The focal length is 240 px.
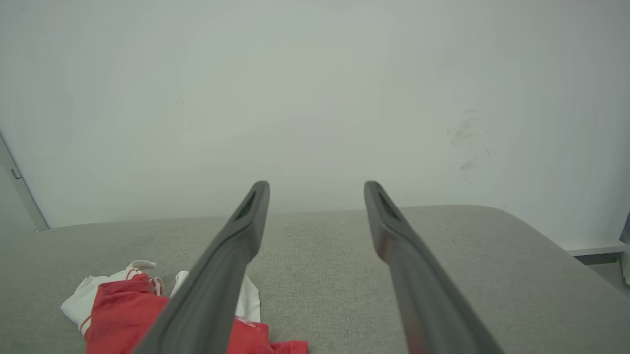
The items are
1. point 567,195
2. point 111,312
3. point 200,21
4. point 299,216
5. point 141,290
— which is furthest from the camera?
point 567,195

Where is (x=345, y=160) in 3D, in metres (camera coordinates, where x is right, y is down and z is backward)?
(0.085, -0.039, -0.662)

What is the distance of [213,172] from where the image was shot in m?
0.702

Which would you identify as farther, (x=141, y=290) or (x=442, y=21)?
(x=442, y=21)

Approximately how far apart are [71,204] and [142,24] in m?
0.655

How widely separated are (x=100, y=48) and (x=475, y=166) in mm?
1049

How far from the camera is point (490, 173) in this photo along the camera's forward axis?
25.35 inches

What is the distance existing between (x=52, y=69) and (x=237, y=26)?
1.835ft

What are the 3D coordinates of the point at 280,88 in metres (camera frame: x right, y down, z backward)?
(-0.088, -0.220, -0.612)

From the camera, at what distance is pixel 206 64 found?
0.606 meters

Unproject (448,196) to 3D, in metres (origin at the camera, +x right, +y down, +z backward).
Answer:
(0.377, 0.061, -0.675)

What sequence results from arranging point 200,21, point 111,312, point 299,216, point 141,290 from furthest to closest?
point 200,21 → point 299,216 → point 141,290 → point 111,312

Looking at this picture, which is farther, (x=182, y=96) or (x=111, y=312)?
(x=182, y=96)

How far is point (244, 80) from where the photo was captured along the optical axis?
61.2 cm

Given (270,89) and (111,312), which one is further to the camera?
(270,89)

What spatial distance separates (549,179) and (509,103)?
0.842ft

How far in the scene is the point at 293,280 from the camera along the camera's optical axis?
1.043ft

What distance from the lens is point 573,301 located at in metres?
0.256

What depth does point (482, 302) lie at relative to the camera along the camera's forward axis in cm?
26.9

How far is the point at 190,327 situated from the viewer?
55 millimetres

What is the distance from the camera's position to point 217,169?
27.48 inches

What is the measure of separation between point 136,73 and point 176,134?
0.184 meters
